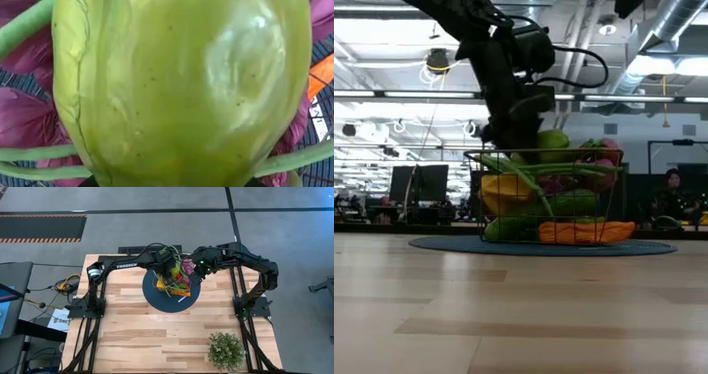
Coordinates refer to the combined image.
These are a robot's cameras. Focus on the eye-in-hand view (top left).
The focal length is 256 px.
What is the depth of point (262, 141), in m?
0.066
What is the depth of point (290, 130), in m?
0.114
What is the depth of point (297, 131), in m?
0.115
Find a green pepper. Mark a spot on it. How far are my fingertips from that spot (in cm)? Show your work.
Where the fingertips would meet: at (160, 172), depth ≈ 11.0 cm
Green pepper: at (182, 101), depth ≈ 5.9 cm
Ahead = object depth − fingertip depth = 5.9 − 11.0 = -5.1 cm
Right of the fingertips ≈ 0.0 cm
Down from the fingertips ≈ -2.5 cm
Straight-line distance = √(ahead² + right² + down²) = √((-5.1)² + 0.0² + (-2.5)²) = 5.7 cm
